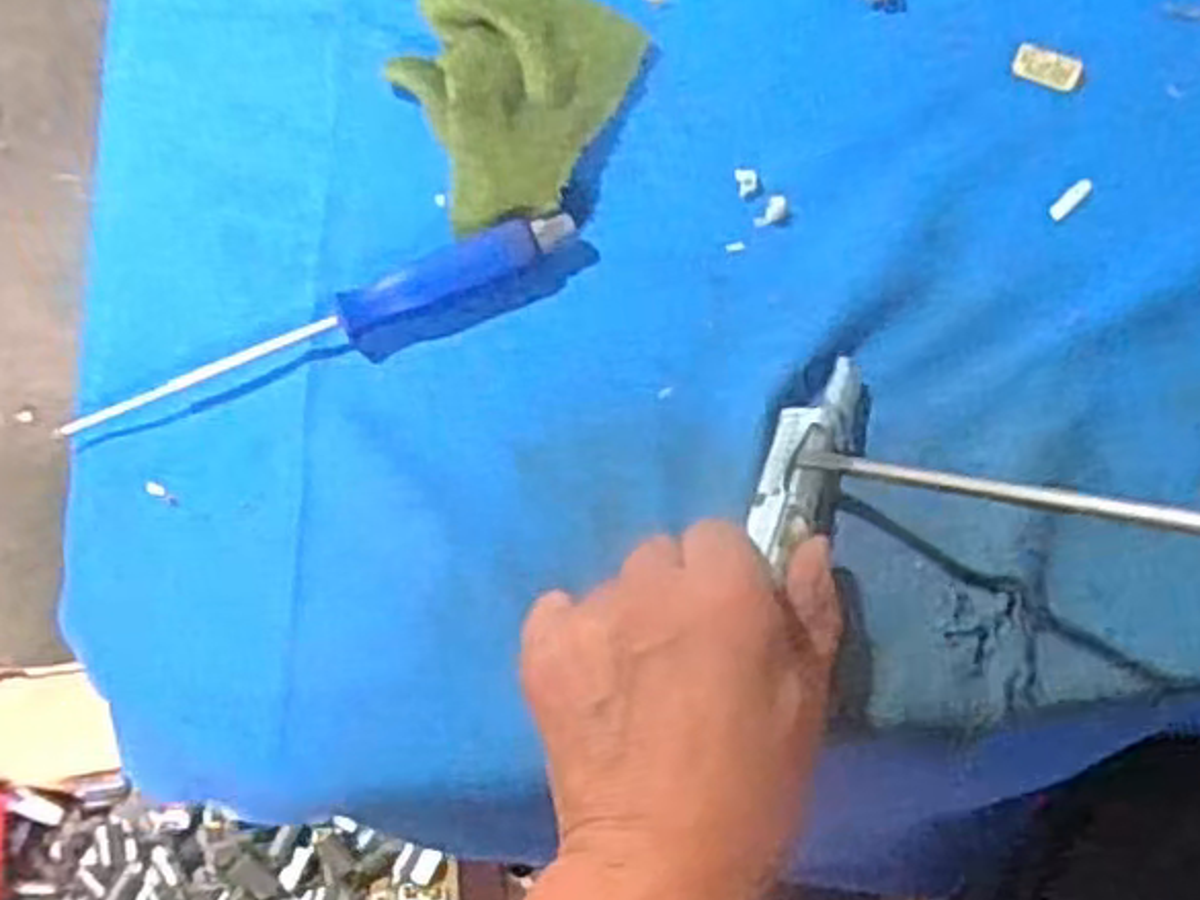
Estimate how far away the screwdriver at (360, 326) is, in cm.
44.4
